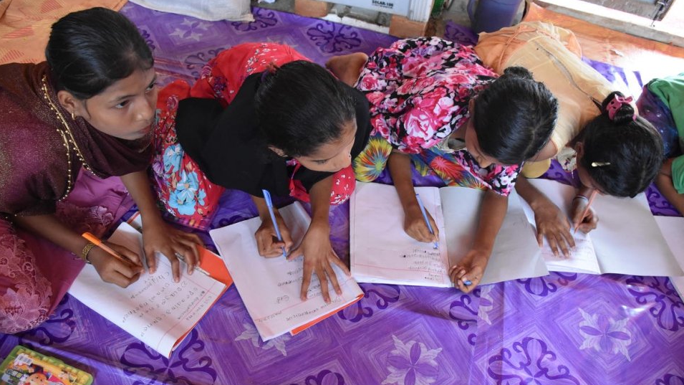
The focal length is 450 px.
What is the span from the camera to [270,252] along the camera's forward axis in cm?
108

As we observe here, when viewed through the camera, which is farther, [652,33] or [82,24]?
[652,33]

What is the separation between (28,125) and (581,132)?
1.28 m

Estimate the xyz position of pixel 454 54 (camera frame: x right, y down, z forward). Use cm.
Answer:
(33, -41, 134)

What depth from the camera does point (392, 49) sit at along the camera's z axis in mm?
1422

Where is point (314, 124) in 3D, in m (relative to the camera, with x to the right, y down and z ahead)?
(-0.05, -0.12, 0.78)

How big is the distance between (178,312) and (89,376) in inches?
8.0

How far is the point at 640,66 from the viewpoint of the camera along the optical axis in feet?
6.12

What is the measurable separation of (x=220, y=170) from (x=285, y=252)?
0.25 metres

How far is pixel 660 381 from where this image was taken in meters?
1.06

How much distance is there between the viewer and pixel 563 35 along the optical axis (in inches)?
63.9

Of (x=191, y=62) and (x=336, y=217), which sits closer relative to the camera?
(x=336, y=217)

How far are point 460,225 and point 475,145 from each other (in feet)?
0.96

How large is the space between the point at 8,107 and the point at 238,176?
1.44ft

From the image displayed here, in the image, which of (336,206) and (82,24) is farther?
(336,206)

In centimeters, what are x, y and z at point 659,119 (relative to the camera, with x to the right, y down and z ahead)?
(102, -23, 145)

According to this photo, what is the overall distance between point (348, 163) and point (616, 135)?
0.64 meters

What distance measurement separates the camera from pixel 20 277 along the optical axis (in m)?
0.93

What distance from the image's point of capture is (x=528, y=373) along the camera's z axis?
102 cm

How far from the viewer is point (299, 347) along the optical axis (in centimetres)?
101

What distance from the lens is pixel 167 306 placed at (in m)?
1.00

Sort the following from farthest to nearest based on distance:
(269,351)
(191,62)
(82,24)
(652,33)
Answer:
(652,33) → (191,62) → (269,351) → (82,24)

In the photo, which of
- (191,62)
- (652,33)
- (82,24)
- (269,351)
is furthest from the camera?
(652,33)
